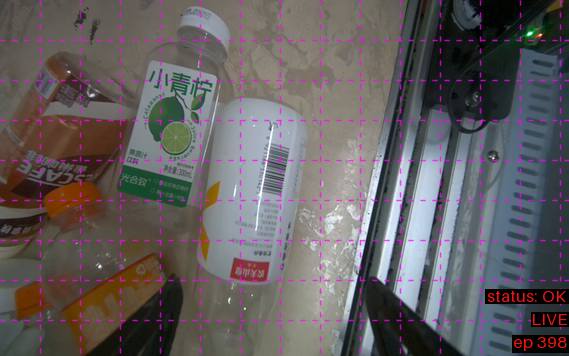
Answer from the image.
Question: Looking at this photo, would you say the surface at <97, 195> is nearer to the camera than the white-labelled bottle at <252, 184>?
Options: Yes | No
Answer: No

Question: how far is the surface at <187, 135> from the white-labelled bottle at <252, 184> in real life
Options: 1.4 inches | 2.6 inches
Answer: 2.6 inches

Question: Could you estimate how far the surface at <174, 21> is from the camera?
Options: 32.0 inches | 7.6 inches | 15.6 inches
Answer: 7.6 inches

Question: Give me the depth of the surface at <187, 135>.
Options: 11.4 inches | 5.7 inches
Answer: 5.7 inches

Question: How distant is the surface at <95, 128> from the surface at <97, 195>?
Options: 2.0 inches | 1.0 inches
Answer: 2.0 inches

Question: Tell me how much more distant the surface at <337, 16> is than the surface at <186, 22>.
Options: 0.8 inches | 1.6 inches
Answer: 1.6 inches

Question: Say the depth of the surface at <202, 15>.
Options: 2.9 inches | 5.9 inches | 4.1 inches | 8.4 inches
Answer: 5.9 inches

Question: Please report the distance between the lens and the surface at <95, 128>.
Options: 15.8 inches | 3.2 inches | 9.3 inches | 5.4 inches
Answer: 5.4 inches

